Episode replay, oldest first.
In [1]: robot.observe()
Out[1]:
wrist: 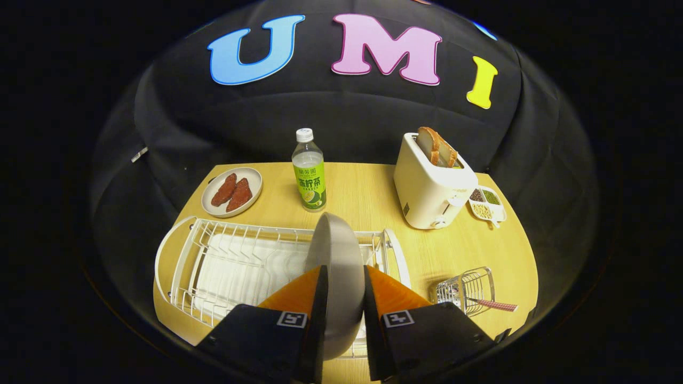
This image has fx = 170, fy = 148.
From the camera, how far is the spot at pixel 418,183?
31.1cm
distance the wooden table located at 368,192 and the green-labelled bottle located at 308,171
19.1cm
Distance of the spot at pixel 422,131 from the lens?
31.4cm
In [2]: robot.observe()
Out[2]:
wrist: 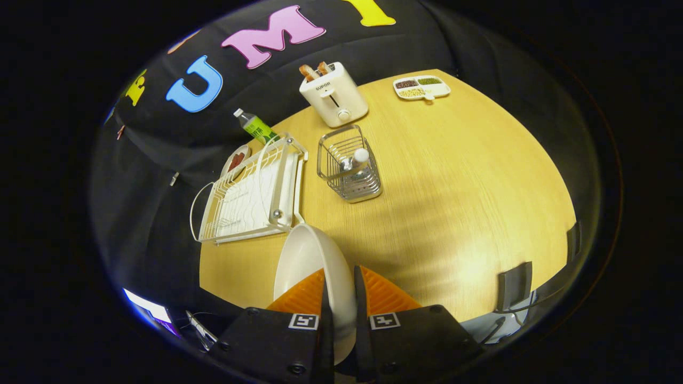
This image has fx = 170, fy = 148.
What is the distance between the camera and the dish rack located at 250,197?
45.4cm
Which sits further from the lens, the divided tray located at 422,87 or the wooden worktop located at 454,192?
the divided tray
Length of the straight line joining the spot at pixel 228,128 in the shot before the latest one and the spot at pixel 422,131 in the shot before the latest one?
58.2cm
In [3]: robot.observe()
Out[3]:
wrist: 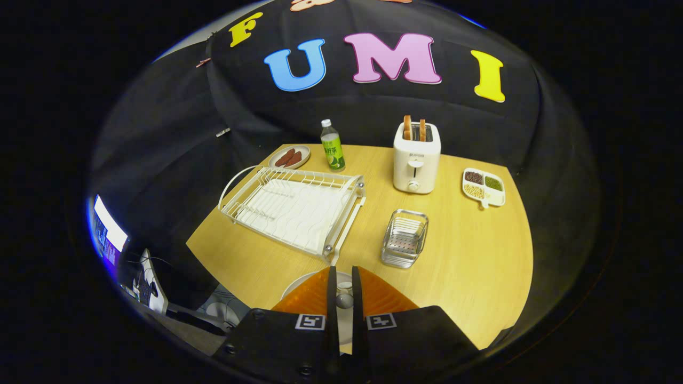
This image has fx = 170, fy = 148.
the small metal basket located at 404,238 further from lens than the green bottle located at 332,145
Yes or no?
no
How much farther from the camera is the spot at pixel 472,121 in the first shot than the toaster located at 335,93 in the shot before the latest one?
16.1cm
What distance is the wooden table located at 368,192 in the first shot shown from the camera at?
44.4cm
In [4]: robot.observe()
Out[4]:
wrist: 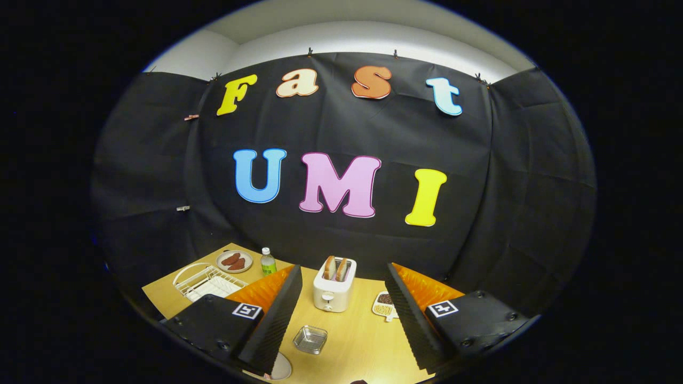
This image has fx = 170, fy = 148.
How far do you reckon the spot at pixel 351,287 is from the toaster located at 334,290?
7.8cm
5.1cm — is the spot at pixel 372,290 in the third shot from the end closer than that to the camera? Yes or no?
no
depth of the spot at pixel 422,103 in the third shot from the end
32.4cm
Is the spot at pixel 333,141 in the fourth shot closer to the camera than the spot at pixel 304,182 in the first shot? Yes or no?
no
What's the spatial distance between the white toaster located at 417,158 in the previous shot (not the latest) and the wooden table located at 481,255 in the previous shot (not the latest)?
30.2cm
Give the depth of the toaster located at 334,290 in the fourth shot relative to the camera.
45.5cm
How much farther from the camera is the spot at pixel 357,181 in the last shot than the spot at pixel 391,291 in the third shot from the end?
64.6cm
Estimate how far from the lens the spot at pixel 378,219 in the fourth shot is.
76.2cm
